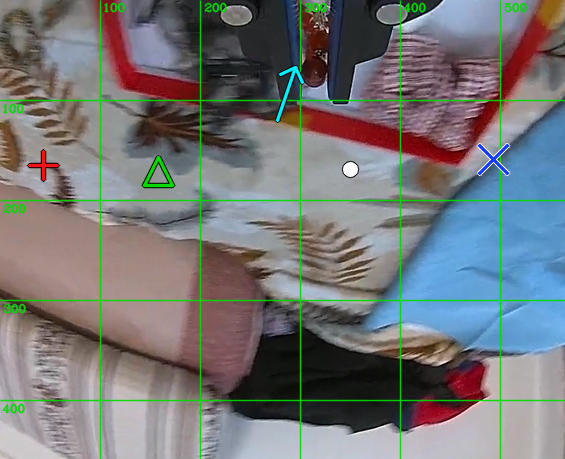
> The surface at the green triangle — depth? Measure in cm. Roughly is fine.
42
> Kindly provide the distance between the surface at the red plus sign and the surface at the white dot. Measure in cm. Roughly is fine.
41
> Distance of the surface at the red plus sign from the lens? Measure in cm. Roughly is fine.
47
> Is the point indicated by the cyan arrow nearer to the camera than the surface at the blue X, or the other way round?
point indicated by the cyan arrow
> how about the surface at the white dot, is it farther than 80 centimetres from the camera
no
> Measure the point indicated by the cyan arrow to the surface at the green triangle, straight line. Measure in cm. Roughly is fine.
35
